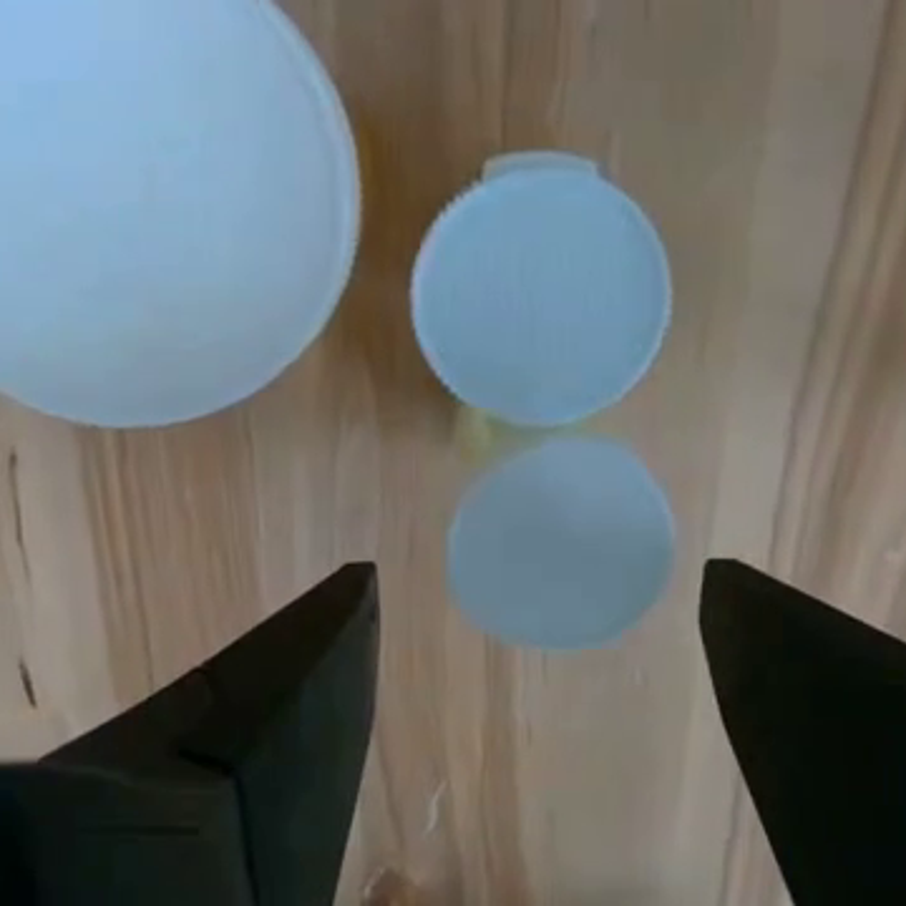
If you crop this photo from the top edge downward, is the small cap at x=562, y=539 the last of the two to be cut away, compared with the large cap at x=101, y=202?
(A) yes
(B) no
A
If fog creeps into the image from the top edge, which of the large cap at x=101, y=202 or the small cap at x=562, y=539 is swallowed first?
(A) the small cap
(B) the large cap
B
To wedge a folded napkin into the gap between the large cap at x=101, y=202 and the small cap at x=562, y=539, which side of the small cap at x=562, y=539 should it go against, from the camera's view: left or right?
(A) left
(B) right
A
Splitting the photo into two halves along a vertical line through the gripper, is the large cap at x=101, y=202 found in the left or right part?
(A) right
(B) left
B
